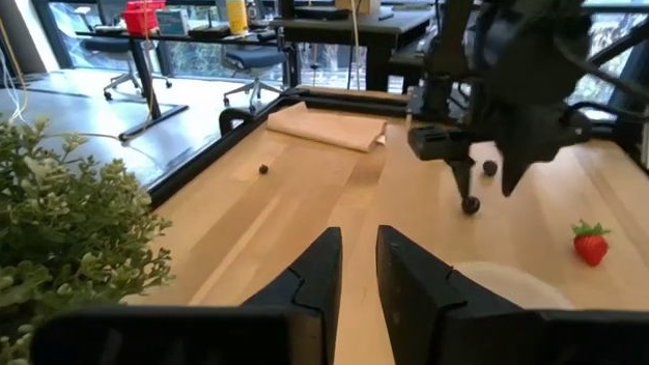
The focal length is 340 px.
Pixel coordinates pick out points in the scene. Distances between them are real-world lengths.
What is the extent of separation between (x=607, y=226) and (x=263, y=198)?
48.2 cm

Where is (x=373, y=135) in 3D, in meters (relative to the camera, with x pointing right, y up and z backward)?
(0.099, 0.094, -0.674)

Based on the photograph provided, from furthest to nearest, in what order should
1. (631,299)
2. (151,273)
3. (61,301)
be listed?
1. (631,299)
2. (151,273)
3. (61,301)

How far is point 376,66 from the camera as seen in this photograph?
43.86 inches

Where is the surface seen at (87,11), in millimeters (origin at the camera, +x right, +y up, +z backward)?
(-2763, 1989, -3937)

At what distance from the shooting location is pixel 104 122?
3295mm

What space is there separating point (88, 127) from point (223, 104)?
1.28 metres

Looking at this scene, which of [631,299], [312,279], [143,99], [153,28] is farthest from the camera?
[143,99]

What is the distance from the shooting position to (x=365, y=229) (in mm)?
445

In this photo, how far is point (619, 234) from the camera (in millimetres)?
430

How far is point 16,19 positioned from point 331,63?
3.75 meters

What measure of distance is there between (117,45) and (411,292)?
13.916 feet

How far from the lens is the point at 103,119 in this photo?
3374 mm

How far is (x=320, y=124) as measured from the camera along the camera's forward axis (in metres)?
0.73

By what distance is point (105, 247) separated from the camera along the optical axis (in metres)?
0.22

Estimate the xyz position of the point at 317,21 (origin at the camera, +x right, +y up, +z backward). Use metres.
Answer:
(-0.023, 0.555, -1.158)

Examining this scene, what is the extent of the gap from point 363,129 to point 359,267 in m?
0.38

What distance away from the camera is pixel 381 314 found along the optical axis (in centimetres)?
33.0

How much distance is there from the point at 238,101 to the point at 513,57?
3.65 metres

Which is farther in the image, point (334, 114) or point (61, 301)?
point (334, 114)

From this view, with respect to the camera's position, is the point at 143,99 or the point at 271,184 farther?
the point at 143,99

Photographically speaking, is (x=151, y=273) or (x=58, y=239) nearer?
(x=58, y=239)

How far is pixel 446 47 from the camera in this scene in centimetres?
61.6
